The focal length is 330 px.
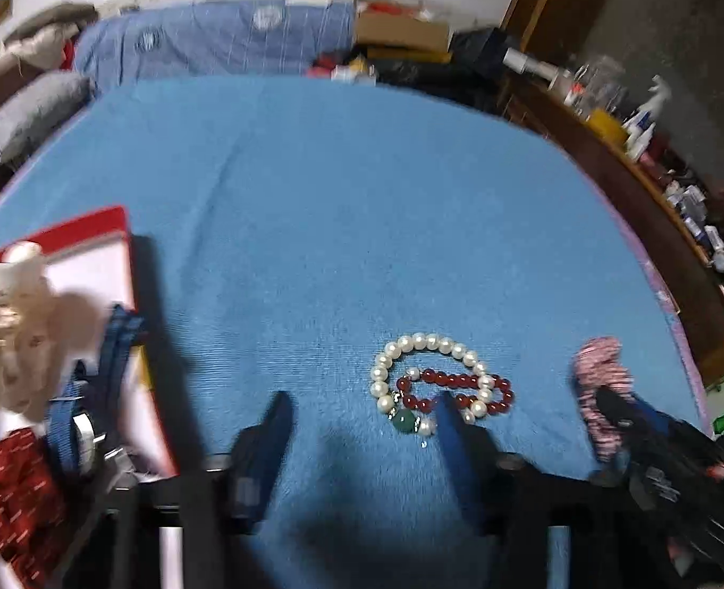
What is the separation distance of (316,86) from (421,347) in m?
0.449

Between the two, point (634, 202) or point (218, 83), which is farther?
point (634, 202)

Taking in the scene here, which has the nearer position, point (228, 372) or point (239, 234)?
point (228, 372)

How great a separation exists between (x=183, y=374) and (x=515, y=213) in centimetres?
35.3

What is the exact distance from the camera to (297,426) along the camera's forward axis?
15.6cm

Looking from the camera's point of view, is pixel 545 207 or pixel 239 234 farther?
pixel 545 207

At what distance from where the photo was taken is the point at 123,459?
0.110m

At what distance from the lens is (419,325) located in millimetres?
212

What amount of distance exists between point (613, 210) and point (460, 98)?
907 millimetres

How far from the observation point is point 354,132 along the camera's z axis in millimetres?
356

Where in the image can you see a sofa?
(208, 49)

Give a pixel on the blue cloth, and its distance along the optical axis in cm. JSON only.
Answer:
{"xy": [341, 198], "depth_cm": 27.3}

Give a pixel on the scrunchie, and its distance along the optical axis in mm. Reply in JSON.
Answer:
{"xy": [599, 380], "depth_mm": 180}

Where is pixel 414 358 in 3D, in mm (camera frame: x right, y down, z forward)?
(32, 39, 195)

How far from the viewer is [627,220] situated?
1.703 feet

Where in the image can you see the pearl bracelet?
(421, 352)

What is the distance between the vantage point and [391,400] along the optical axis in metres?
0.169

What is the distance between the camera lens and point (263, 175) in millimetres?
271

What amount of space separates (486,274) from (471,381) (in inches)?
4.15

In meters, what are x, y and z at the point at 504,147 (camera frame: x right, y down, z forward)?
(0.228, -0.241, 0.454)

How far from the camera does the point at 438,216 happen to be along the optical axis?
28.8 centimetres

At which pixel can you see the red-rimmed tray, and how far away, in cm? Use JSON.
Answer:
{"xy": [102, 272], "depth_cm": 17.1}
